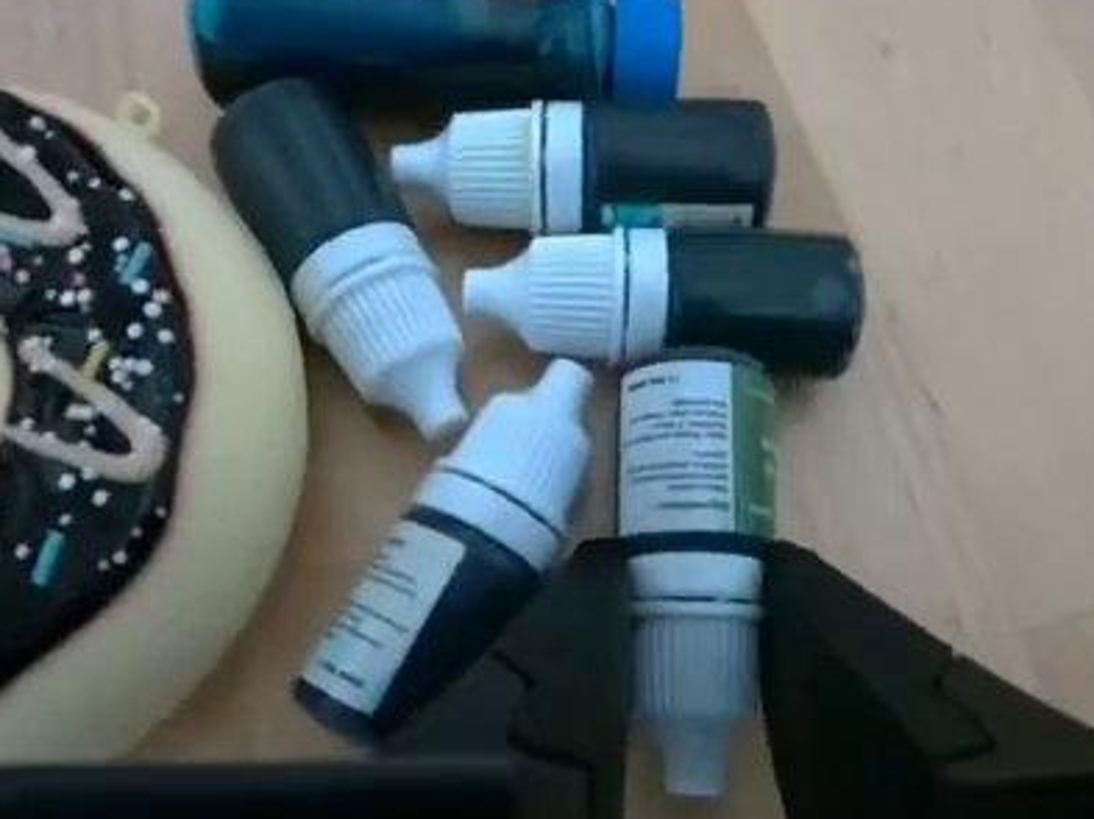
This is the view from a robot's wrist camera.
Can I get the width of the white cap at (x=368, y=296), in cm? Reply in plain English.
The white cap at (x=368, y=296) has a width of 1.4 cm.
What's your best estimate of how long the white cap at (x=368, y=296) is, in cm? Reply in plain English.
In real life, the white cap at (x=368, y=296) is about 2.7 cm long.
